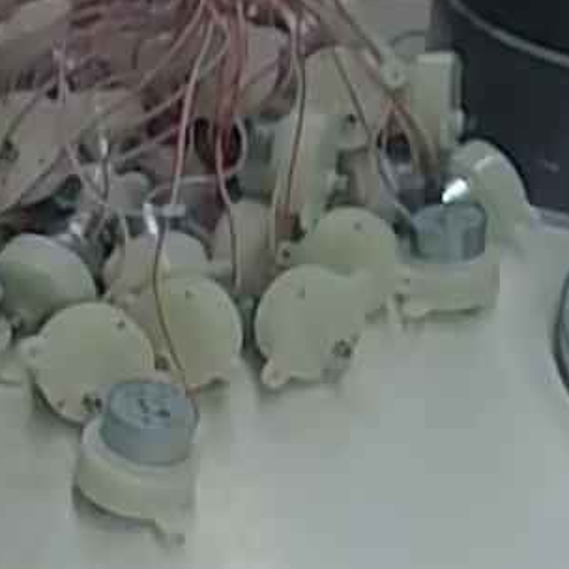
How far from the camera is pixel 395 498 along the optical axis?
363 mm

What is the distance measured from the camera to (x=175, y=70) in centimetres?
39.5

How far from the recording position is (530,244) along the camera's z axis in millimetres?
453

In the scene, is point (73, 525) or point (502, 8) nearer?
point (73, 525)

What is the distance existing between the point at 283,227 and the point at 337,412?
0.059 meters

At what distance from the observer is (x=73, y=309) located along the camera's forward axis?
1.233 feet

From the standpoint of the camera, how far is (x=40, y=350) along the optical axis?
1.180 feet

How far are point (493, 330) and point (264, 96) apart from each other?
0.103m

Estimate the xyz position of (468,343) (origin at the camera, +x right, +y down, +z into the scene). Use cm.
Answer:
(5.8, 1.8, 41.8)

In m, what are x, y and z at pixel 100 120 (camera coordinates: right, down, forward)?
(-0.055, -0.049, 0.406)

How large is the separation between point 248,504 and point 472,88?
6.94 inches

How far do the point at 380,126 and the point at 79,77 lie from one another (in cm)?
9.6

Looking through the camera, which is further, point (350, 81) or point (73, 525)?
point (350, 81)

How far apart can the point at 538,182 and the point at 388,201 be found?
0.192 ft

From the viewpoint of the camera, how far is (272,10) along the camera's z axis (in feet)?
1.377

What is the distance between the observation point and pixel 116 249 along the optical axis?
0.397 m

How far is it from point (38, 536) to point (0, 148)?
0.372 ft

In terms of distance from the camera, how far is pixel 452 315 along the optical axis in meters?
0.421

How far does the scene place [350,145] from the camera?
1.399 ft

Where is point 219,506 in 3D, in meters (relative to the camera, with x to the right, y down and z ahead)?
(-0.017, 0.060, 0.357)
